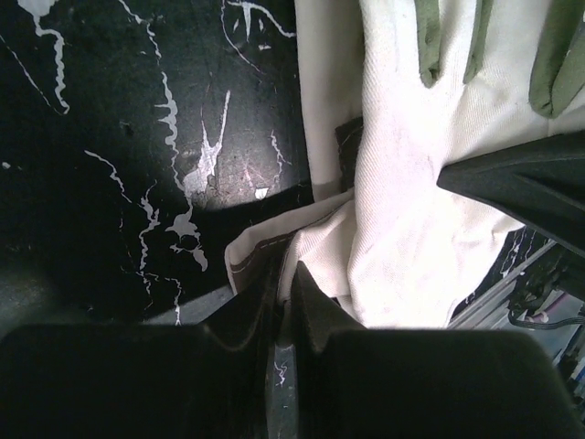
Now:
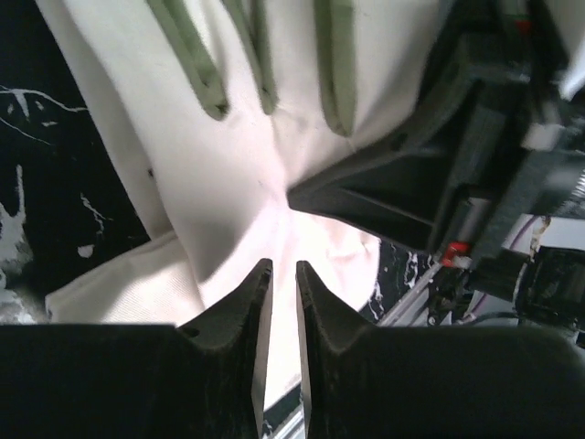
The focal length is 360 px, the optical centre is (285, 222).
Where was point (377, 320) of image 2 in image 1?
[466, 305]
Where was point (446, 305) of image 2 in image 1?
[532, 301]
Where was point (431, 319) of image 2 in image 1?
[512, 313]
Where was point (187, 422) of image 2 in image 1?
on the gripper
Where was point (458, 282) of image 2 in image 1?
[548, 279]
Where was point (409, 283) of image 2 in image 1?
[504, 273]
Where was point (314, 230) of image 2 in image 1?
[454, 205]
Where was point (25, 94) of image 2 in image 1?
[251, 9]
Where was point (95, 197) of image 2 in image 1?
[282, 136]
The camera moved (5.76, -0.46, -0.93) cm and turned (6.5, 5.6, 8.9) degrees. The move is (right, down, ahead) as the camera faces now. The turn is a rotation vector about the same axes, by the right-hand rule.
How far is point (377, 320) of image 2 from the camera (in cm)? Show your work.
Same point in image 1: (466, 305)
Lens distortion: small
Corrected for the turn = (466, 305) rotated by (-6.5, -5.6, -8.9) degrees = (442, 318)
Shift in x = 442 - 377 = 65 px
Pixels from centre = 442 - 285 = 157 px
Depth = (focal length · move right - pixels from centre · move ahead) / shift = (360 · 5.76 - 157 · (-0.93)) / 65 = (2073.6 - (-146.01)) / 65 = 2219.61 / 65 = 34.1 cm
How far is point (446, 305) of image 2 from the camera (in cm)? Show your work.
Same point in image 1: (532, 301)
Lens distortion: small
Corrected for the turn = (532, 301) rotated by (-6.5, -5.6, -8.9) degrees = (500, 303)
Shift in x = 500 - 446 = 54 px
Pixels from centre = 500 - 285 = 215 px
Depth = (focal length · move right - pixels from centre · move ahead) / shift = (360 · 5.76 - 215 · (-0.93)) / 54 = (2073.6 - (-199.95)) / 54 = 2273.55 / 54 = 42.1 cm
